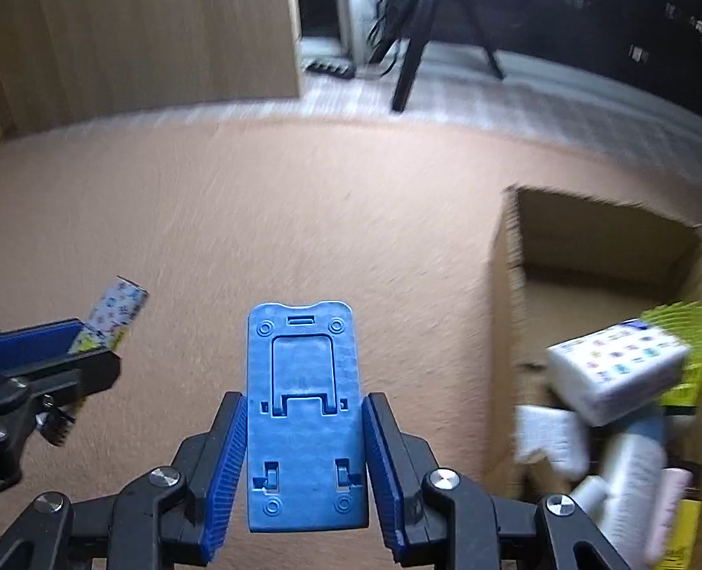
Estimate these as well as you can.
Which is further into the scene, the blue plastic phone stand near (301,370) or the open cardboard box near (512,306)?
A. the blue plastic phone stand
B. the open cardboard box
B. the open cardboard box

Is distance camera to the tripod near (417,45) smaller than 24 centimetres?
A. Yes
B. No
B. No

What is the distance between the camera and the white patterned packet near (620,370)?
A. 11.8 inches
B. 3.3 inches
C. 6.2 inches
C. 6.2 inches

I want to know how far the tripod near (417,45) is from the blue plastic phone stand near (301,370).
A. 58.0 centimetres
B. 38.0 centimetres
B. 38.0 centimetres

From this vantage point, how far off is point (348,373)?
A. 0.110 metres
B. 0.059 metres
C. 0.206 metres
A. 0.110 metres

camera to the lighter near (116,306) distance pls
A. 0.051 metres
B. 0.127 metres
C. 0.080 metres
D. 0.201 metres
B. 0.127 metres

